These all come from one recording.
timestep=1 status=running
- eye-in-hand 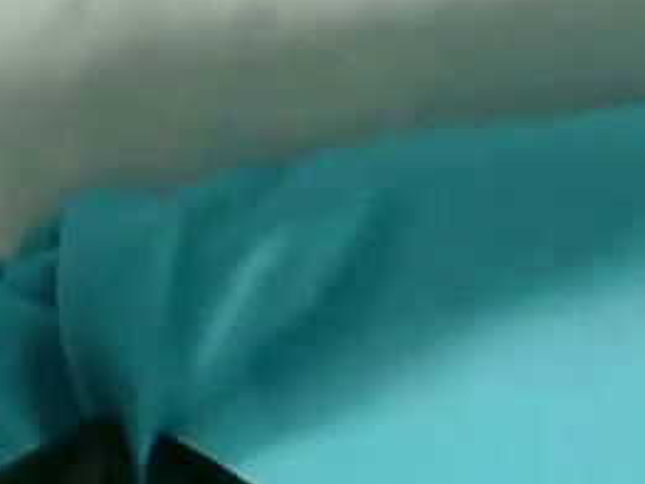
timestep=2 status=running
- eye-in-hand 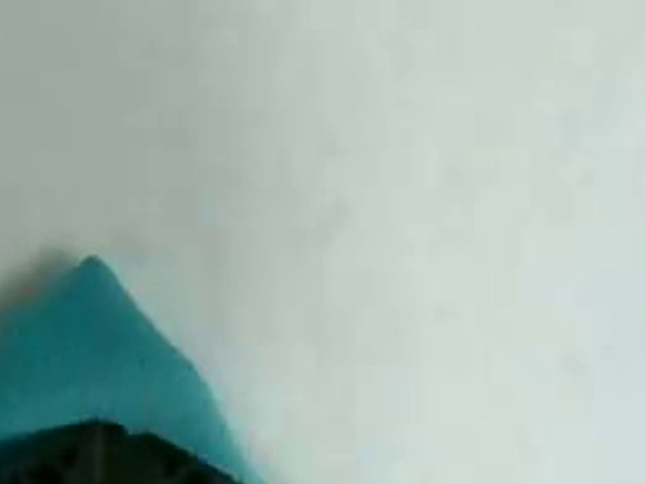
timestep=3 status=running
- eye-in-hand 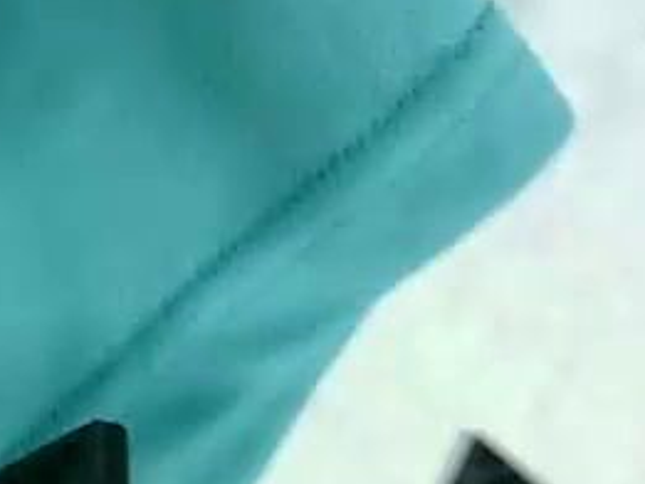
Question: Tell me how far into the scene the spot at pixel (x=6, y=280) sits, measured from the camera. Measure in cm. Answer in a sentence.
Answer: It's roughly 17.0 cm from the lens.

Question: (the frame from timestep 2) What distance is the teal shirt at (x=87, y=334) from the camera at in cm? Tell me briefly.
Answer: 12.7 cm from the camera.

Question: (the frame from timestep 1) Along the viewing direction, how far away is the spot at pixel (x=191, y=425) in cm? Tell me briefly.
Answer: Roughly 13.7 cm.

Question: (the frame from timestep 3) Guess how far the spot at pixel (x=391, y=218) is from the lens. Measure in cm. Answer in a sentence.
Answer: The camera is 17.1 cm from the spot at pixel (x=391, y=218).

